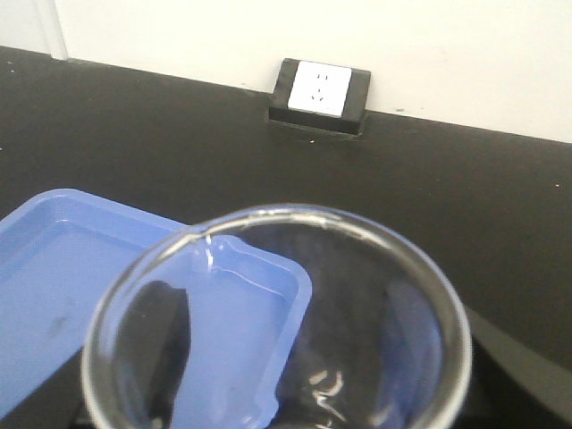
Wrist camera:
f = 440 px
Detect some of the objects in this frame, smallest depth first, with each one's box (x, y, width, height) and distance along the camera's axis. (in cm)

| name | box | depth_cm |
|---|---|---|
| blue plastic tray | [0, 189, 311, 240] | 47.3 |
| black white power socket | [269, 58, 102, 76] | 70.0 |

